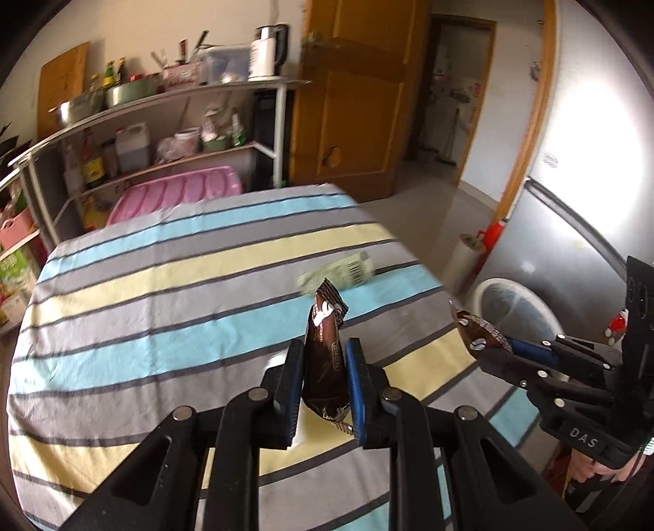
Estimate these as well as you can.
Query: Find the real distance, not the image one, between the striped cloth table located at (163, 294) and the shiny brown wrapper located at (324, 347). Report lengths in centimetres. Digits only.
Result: 21.2
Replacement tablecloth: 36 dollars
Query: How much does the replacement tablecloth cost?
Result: 36 dollars
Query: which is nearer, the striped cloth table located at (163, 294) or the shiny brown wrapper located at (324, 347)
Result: shiny brown wrapper
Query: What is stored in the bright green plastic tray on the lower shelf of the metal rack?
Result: The plastic tray on the lower shelf is pink, not bright green, and it looks empty.
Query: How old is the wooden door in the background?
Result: Can't tell from the photo.
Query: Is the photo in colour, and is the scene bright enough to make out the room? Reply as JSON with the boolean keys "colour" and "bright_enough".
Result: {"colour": true, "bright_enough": true}
